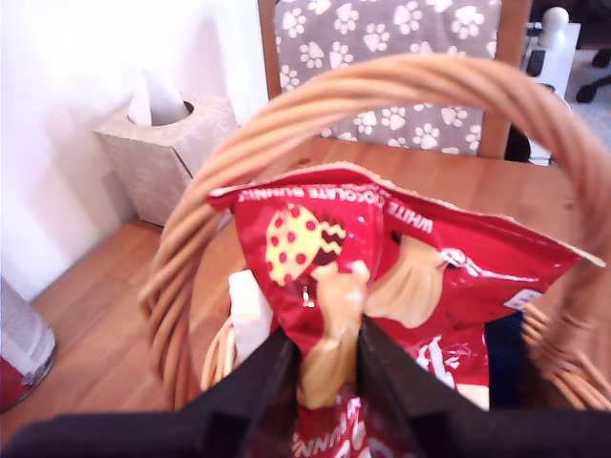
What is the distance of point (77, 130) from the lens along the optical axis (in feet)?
1.48

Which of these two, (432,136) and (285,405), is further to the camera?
(432,136)

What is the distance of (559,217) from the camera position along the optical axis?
0.42 metres

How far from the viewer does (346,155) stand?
1.861 ft

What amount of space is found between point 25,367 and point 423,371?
1.248 feet

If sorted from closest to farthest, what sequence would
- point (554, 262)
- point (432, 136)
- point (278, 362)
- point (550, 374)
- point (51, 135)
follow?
point (278, 362) → point (554, 262) → point (550, 374) → point (51, 135) → point (432, 136)

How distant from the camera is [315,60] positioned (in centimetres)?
55.5

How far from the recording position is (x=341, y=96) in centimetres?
12.5

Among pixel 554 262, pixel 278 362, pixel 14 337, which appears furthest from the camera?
pixel 14 337

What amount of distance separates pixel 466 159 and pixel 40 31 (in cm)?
45.9

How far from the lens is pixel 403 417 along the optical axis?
7.7cm

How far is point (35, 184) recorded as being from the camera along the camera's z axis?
0.43 metres

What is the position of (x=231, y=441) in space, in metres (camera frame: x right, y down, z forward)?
(-0.012, 0.031, 0.065)

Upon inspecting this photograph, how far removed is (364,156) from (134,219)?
0.30 metres

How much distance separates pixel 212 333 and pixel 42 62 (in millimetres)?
296

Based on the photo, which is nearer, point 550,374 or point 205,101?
point 550,374

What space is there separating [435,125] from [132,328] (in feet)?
1.32

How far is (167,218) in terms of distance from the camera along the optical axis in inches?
19.20

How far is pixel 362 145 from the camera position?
1.900ft

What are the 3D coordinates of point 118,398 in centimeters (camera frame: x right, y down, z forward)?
(-15.5, 13.1, 34.7)

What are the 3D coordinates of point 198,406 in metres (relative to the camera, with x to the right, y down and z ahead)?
(-0.021, 0.032, 0.080)

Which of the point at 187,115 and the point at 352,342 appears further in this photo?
the point at 187,115

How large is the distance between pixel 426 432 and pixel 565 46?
6.193 feet
